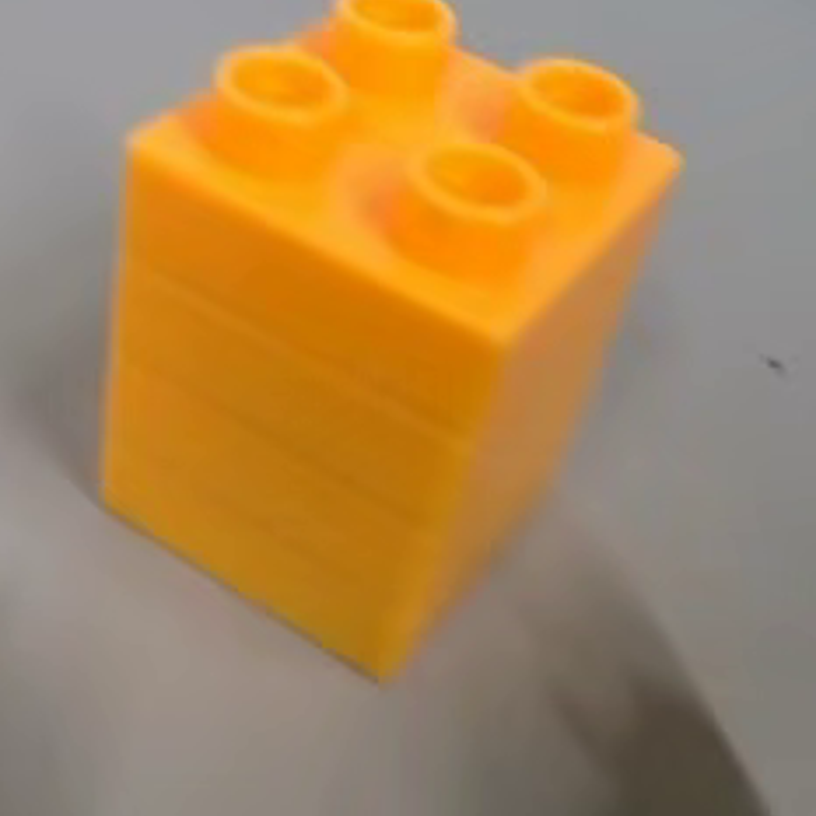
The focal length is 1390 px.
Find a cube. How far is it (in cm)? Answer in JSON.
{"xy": [379, 358], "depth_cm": 9.6}
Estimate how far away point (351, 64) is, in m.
0.104
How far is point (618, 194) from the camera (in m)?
0.101
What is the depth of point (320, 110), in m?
0.096
